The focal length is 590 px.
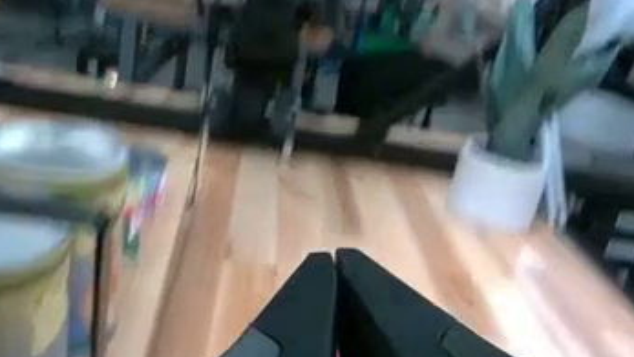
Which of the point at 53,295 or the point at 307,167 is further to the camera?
the point at 307,167

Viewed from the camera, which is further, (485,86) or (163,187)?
(485,86)

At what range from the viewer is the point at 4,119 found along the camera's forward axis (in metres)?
0.675

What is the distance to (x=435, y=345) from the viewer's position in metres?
0.070

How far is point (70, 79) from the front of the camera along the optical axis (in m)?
0.828

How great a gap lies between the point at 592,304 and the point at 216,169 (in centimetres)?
39.0

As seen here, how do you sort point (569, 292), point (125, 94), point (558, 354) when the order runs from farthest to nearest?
point (125, 94)
point (569, 292)
point (558, 354)

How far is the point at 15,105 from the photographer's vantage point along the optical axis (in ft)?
2.387

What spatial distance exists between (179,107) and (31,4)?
3975 mm

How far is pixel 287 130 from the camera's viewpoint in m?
0.746

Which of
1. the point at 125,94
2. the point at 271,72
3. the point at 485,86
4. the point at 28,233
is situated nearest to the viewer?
the point at 28,233

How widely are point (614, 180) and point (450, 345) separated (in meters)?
0.862

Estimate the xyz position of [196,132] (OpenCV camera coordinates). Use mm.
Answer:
(-156, -59, 752)

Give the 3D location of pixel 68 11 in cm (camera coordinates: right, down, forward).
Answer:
(-177.5, -118.5, 408.3)

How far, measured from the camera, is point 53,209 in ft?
0.665

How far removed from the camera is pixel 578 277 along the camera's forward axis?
0.571 meters

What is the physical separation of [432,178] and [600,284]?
0.247 m

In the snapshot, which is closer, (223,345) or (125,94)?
(223,345)

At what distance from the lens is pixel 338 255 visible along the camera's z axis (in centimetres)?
10.3

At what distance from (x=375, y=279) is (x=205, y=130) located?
65.1cm

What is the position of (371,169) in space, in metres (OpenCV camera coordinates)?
(0.066, -0.012, 0.747)

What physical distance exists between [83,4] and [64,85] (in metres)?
3.688

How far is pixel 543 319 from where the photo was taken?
484 mm
